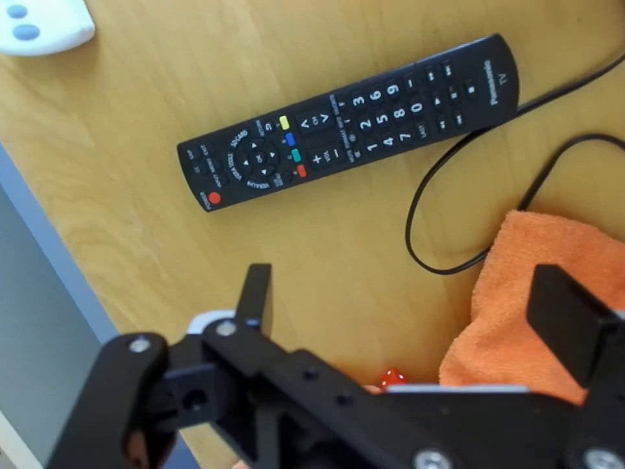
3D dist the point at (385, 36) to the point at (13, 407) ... 55 cm.
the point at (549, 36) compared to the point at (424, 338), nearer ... The point at (549, 36).
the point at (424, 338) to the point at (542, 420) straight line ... 30 cm.
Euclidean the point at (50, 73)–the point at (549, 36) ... 32 cm.
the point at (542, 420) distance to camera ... 9 cm.
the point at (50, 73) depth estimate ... 32 cm.
